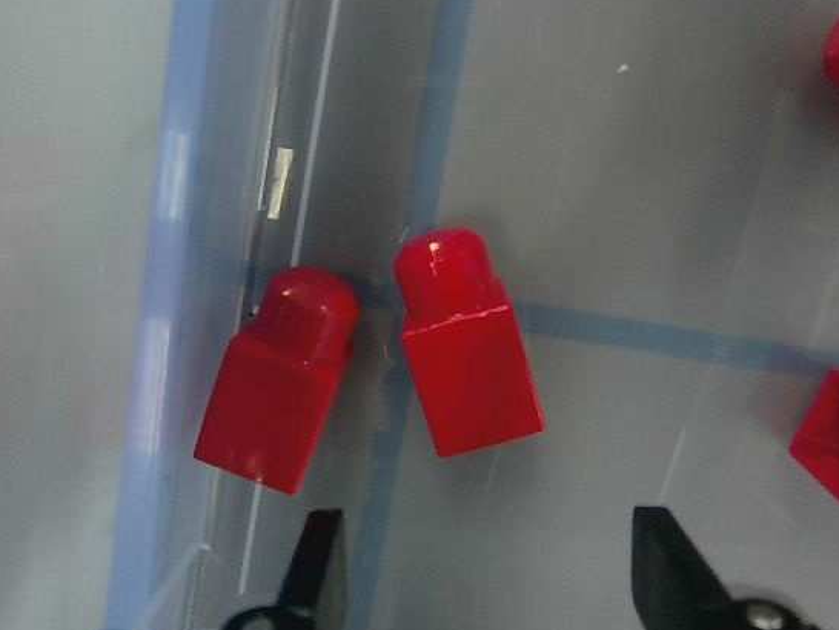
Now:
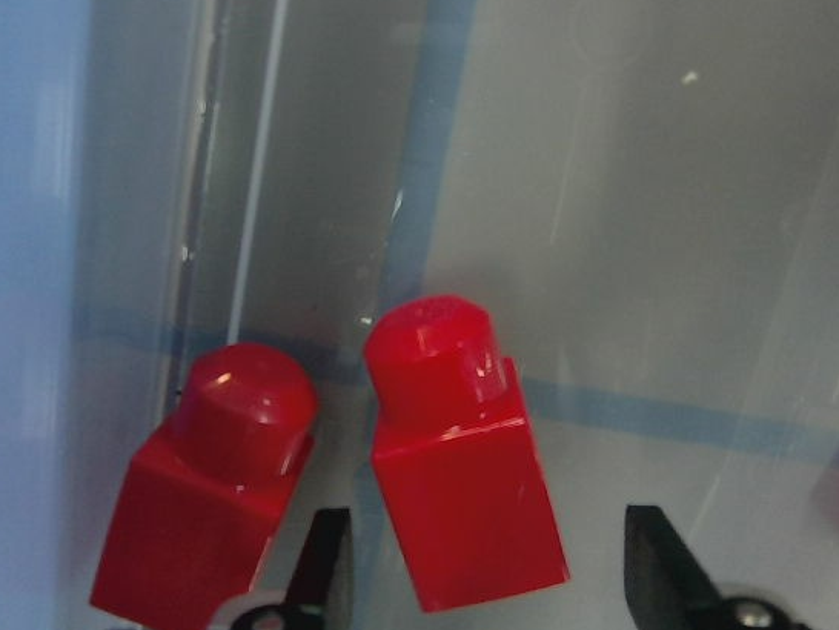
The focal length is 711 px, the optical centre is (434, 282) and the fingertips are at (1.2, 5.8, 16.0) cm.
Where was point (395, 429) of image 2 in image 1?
[416, 317]
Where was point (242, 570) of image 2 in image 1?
[307, 426]
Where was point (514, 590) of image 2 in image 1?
[503, 438]
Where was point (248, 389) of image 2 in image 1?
[312, 293]
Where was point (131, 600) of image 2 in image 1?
[225, 452]
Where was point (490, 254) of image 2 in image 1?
[485, 205]
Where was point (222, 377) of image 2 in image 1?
[292, 286]
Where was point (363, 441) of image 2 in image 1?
[390, 351]
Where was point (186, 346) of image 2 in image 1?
[257, 279]
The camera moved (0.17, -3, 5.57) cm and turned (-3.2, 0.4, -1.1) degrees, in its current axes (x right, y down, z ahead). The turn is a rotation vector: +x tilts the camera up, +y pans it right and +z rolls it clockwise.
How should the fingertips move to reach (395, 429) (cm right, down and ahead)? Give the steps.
In image 1: (416, 317)
Lens distortion: small
Without the rotation = (416, 317) rotated by (3.2, -0.4, 1.1) degrees = (411, 277)
Parallax in y = 277 − 429 = -152 px
Pixels from centre = 277 − 282 = -5 px
Depth = (focal length × move down − pixels from centre × move ahead) ÷ parallax = (711 × (-3) − (-5) × 5.57) ÷ (-152) = (-2133 − (-27.85)) ÷ (-152) = -2105.15 ÷ (-152) = 13.8 cm
Right of the camera = (x − centre x) × depth ÷ focal length = (395 − 434) × 13.8 ÷ 711 = -0.8 cm
Down from the camera = (y − centre y) × depth ÷ focal length = (429 − 282) × 13.8 ÷ 711 = 2.9 cm
From the fingertips = (right, down, depth) − fingertips = (-0.8, 2.9, 13.8) − (1.2, 5.8, 16.0) = (-2.0, -2.9, -2.2) cm
Would the fingertips close on that exact spot? no
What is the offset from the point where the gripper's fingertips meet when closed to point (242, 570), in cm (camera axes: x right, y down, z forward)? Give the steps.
In image 1: (307, 426)
Lens distortion: small
Without the rotation = (307, 426) rotated by (3.2, -0.4, 1.1) degrees = (301, 383)
Parallax in y = 383 − 570 = -187 px
Pixels from centre = 383 − 282 = 101 px
Depth = (focal length × move down − pixels from centre × move ahead) ÷ parallax = (711 × (-3) − 101 × 5.57) ÷ (-187) = (-2133 − 562.57) ÷ (-187) = -2695.57 ÷ (-187) = 14.4 cm
Right of the camera = (x − centre x) × depth ÷ focal length = (242 − 434) × 14.4 ÷ 711 = -3.9 cm
Down from the camera = (y − centre y) × depth ÷ focal length = (570 − 282) × 14.4 ÷ 711 = 5.8 cm
From the fingertips = (right, down, depth) − fingertips = (-3.9, 5.8, 14.4) − (1.2, 5.8, 16.0) = (-5.1, 0.0, -1.6) cm
Would the fingertips close on that exact spot? no
